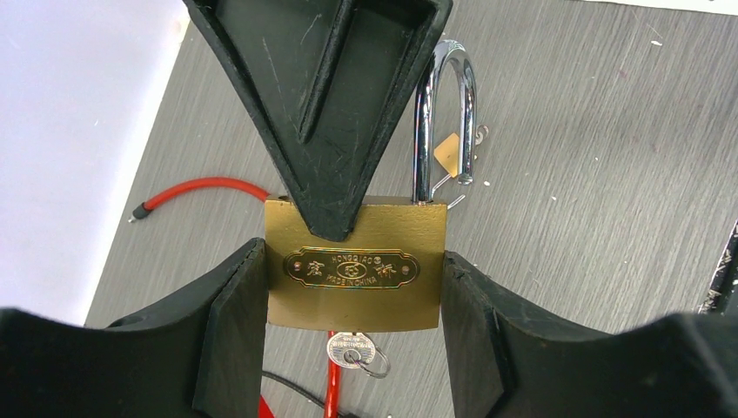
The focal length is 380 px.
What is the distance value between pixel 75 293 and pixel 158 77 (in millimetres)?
367

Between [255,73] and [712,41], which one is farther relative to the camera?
[712,41]

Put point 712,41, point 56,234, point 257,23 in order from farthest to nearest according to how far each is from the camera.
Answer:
1. point 56,234
2. point 712,41
3. point 257,23

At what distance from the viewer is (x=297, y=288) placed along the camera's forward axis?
13.8 cm

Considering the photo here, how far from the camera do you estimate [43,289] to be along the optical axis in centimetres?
55.1

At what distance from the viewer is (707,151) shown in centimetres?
30.5

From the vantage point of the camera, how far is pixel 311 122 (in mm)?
110

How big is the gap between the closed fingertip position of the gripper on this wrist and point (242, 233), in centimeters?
37.8

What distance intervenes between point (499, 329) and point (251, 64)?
0.302 feet

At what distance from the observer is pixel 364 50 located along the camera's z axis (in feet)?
0.341

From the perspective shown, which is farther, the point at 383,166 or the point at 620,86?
the point at 383,166

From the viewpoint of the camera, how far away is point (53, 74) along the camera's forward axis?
483mm

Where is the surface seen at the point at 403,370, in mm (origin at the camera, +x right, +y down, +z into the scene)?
(35, 165, 386)

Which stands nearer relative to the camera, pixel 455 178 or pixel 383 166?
pixel 455 178

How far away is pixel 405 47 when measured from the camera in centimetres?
10.3

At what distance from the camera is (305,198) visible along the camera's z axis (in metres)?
0.119

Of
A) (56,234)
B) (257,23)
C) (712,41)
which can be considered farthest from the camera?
(56,234)

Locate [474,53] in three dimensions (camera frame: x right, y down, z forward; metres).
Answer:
(0.111, -0.164, 0.394)

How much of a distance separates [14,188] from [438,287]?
601 mm

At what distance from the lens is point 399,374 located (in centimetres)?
38.7

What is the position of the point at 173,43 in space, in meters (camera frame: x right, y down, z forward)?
(-0.309, -0.264, 0.590)

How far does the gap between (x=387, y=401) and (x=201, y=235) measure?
1.073ft

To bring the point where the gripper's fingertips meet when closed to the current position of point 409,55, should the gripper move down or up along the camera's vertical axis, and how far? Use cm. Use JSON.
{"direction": "up", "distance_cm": 6.1}

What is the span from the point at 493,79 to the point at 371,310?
12.68 inches

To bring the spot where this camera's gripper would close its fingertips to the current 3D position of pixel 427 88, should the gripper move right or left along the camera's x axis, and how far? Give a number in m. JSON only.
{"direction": "right", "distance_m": 0.022}

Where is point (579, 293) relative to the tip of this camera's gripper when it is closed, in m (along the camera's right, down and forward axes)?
(0.189, 0.056, 0.181)
